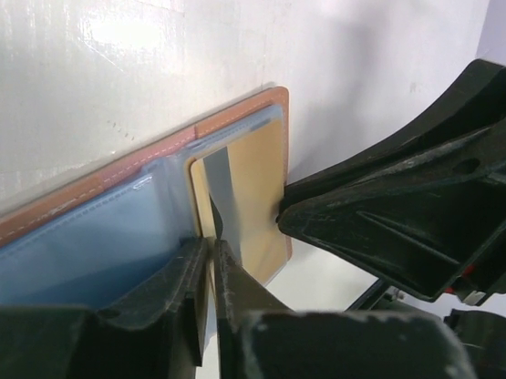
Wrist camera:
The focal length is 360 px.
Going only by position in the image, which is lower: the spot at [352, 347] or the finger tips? The spot at [352, 347] is lower in the image.
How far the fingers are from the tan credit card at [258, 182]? The tan credit card at [258, 182] is located 3.9 cm from the end effector's fingertips.
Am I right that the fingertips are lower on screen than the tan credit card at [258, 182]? Yes.
